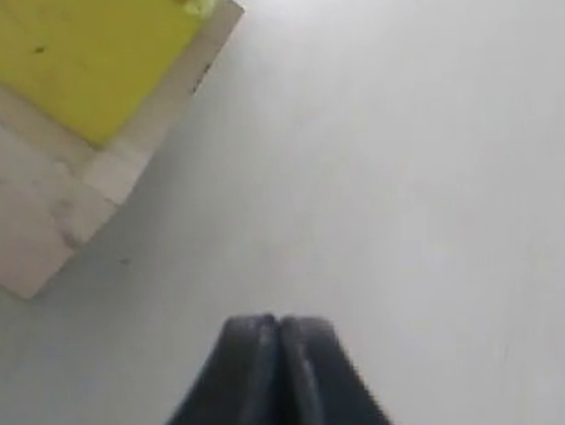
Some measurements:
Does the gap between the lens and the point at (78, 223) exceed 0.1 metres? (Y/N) Y
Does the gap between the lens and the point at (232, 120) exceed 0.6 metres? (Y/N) N
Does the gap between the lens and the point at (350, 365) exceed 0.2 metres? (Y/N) N
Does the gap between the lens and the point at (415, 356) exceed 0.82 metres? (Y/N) N
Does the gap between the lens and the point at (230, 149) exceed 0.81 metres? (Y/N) N
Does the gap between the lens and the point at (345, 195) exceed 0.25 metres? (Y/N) Y
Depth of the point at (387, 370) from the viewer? 0.339 metres
